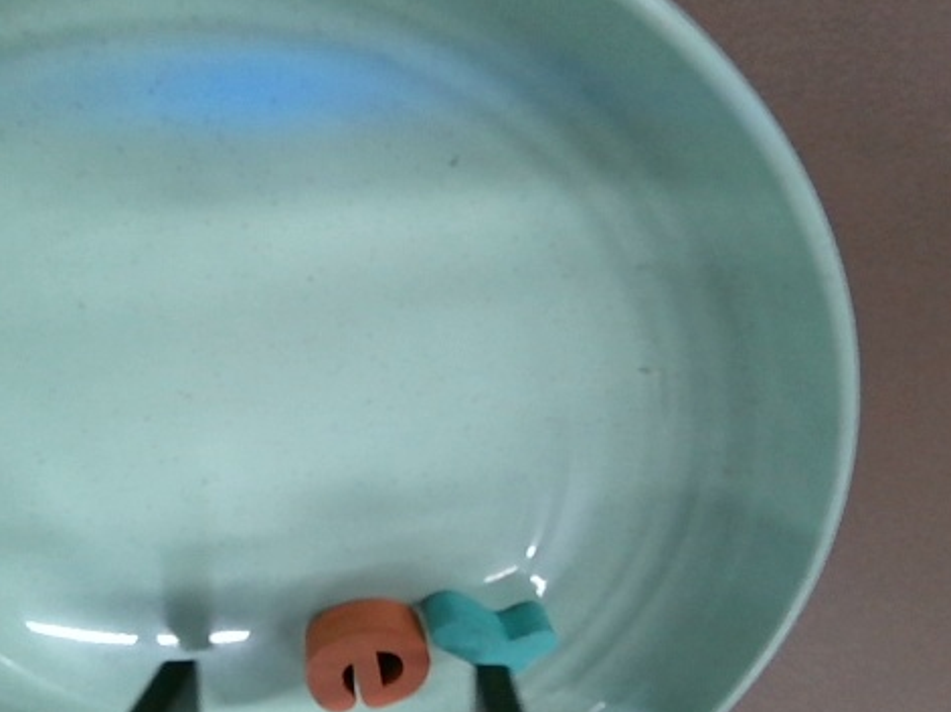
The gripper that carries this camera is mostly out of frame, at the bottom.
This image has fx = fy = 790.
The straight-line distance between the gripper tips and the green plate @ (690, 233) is 4.5 inches.
